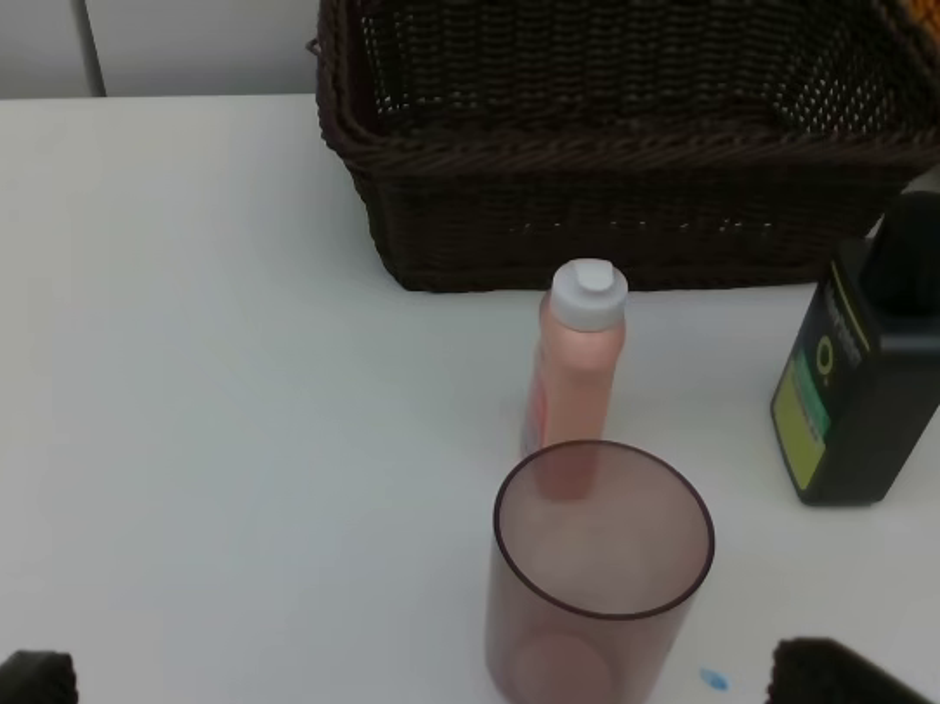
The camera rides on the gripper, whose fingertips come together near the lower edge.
What direction, left or right, puts the gripper in line with the yellow-green label @ (x=809, y=389)?
Options: right | left
right
How much more must the gripper move forward for its fingers to be level with the yellow-green label @ (x=809, y=389)?
Options: 64.5 centimeters | 92.7 centimeters | 31.2 centimeters | 44.9 centimeters
31.2 centimeters
